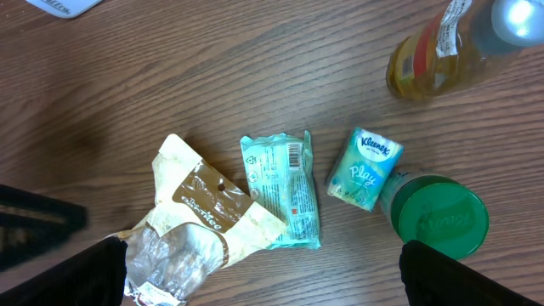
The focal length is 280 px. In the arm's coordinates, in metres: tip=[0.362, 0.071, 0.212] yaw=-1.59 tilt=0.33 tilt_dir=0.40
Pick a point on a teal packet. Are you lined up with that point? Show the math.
Teal packet: at (278, 156)
Going straight down, the gripper lands at: (297, 161)
Gap right in the picture ≈ -0.019 m
Gap up in the picture ≈ 0.005 m
Picture right, in the arm's axes = (cos(yaw), sin(yaw)) = (cos(-1.59), sin(-1.59)) = (-0.019, -1.000)
Picture up, in the arm's axes = (-sin(yaw), cos(yaw)) = (1.000, -0.019)
Move = gap right × picture right + gap up × picture up = -0.019 × (-0.019, -1.000) + 0.005 × (1.000, -0.019) = (0.005, 0.019) m
New position = tip + move = (0.362, 0.071) + (0.005, 0.019) = (0.367, 0.090) m
Length of the move = √(0.005² + 0.019²) = 0.01965 m
Lined up (within 0.02 m)? 0.01965 < 0.02, so yes
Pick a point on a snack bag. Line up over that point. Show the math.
Snack bag: at (206, 226)
Going straight down, the gripper lands at: (297, 161)
Gap right in the picture ≈ -0.097 m
Gap up in the picture ≈ -0.074 m
Picture right, in the arm's axes = (cos(yaw), sin(yaw)) = (cos(-1.59), sin(-1.59)) = (-0.019, -1.000)
Picture up, in the arm's axes = (-sin(yaw), cos(yaw)) = (1.000, -0.019)
Move = gap right × picture right + gap up × picture up = -0.097 × (-0.019, -1.000) + (-0.074) × (1.000, -0.019) = (-0.072, 0.098) m
New position = tip + move = (0.362, 0.071) + (-0.072, 0.098) = (0.290, 0.169) m
Length of the move = √((-0.072)² + 0.098²) = 0.122 m
Lined up to begin with (within 0.02 m)? 0.122 ≥ 0.02, so no
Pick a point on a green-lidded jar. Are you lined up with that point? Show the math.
Green-lidded jar: at (435, 212)
Going straight down, the gripper lands at: (297, 161)
Gap right in the picture ≈ 0.112 m
Gap up in the picture ≈ -0.027 m
Picture right, in the arm's axes = (cos(yaw), sin(yaw)) = (cos(-1.59), sin(-1.59)) = (-0.019, -1.000)
Picture up, in the arm's axes = (-sin(yaw), cos(yaw)) = (1.000, -0.019)
Move = gap right × picture right + gap up × picture up = 0.112 × (-0.019, -1.000) + (-0.027) × (1.000, -0.019) = (-0.029, -0.111) m
New position = tip + move = (0.362, 0.071) + (-0.029, -0.111) = (0.333, -0.040) m
Length of the move = √((-0.029)² + (-0.111)²) = 0.115 m
Lined up (within 0.02 m)? 0.115 ≥ 0.02, so no
